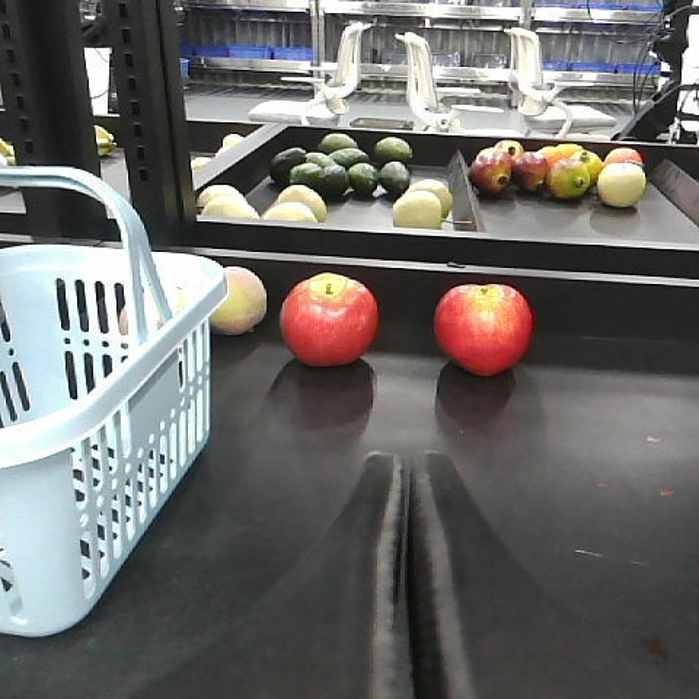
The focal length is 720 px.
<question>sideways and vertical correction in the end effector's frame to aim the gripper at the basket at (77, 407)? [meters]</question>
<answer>Shift 0.160 meters left and 0.095 meters down.</answer>
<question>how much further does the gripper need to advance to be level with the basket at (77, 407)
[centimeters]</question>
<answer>22.3 centimeters along the approach axis.</answer>
